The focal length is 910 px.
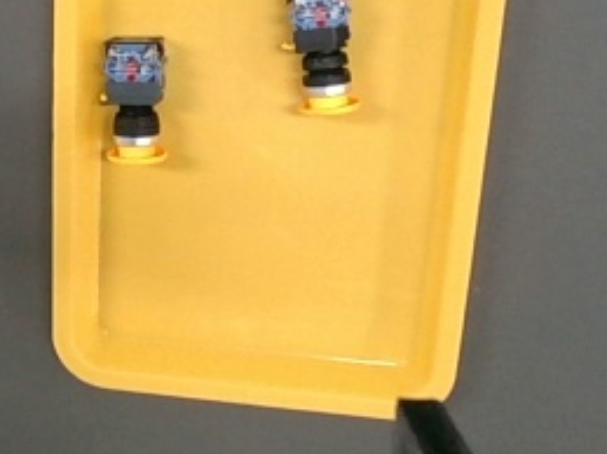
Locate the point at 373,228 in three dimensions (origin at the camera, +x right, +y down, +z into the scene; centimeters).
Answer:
(4.3, -0.1, 60.6)

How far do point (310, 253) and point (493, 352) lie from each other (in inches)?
5.46

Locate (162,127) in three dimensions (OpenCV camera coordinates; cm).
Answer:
(-9.2, -6.5, 58.1)

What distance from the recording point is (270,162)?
0.59 meters

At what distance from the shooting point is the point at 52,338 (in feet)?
2.10

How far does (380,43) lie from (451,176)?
0.305 ft

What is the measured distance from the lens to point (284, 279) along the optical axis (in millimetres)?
620

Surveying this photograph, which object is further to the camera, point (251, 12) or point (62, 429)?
point (62, 429)

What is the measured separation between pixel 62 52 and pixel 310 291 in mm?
228

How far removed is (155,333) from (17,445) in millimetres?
146

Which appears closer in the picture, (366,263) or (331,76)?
(331,76)

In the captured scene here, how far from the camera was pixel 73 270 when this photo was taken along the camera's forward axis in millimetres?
594

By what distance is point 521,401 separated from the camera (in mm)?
652

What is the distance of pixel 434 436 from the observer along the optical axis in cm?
14.2

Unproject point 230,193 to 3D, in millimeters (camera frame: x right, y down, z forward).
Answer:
(-49, -23, 598)

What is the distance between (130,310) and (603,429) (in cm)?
32.7

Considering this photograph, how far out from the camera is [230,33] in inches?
22.03

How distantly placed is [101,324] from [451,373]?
23.4 cm

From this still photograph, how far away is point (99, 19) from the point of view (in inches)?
21.64

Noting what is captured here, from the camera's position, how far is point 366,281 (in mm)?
620

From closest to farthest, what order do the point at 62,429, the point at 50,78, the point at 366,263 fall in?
the point at 50,78 → the point at 366,263 → the point at 62,429

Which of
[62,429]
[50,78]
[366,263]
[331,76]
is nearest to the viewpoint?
[331,76]
